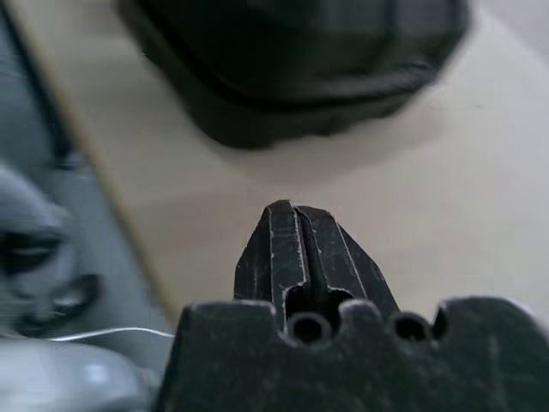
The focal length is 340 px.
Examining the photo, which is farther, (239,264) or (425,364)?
(239,264)

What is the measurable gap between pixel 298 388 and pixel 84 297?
0.848 m

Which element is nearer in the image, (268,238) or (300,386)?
(300,386)

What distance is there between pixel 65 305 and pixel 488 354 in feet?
2.509

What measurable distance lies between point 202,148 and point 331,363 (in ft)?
0.500

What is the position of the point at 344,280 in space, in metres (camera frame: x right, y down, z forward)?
(0.014, 0.014, 0.065)

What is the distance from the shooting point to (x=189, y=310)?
60 mm

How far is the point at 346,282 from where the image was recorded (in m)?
0.064

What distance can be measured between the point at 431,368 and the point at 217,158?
153 millimetres

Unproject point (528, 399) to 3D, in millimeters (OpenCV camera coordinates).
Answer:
(34, 26, 45)

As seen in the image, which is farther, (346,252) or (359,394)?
(346,252)

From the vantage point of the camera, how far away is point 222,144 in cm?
18.8

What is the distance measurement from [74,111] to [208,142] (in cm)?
7.2

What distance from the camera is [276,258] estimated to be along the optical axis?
0.068 meters

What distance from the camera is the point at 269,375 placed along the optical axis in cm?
4.9

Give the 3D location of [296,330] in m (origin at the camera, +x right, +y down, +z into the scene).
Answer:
(0.005, 0.023, 0.063)

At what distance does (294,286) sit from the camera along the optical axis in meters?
0.062

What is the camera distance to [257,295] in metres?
0.062

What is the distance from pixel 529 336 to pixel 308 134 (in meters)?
0.164

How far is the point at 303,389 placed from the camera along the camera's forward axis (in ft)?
0.153

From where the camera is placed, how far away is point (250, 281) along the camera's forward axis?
0.216ft
